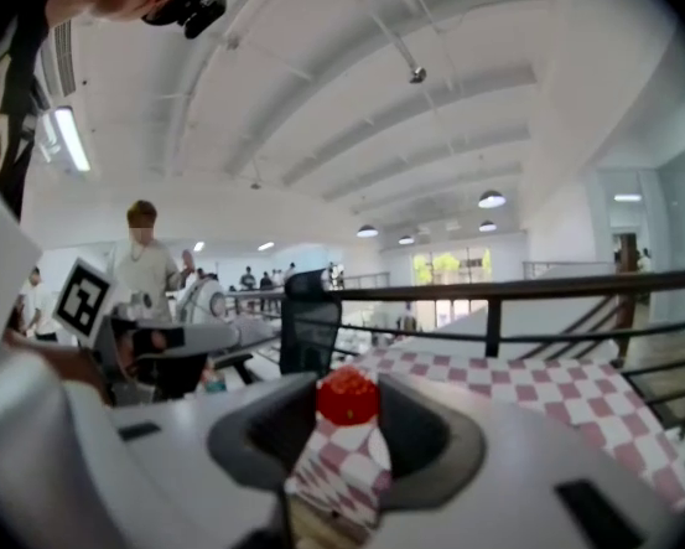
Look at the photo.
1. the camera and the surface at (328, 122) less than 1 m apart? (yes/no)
No
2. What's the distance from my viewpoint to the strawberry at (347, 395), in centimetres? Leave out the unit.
9
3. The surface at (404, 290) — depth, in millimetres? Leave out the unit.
858
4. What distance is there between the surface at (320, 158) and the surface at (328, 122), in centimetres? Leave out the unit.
101
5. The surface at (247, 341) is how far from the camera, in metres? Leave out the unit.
1.11
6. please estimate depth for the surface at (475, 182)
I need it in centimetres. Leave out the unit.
393
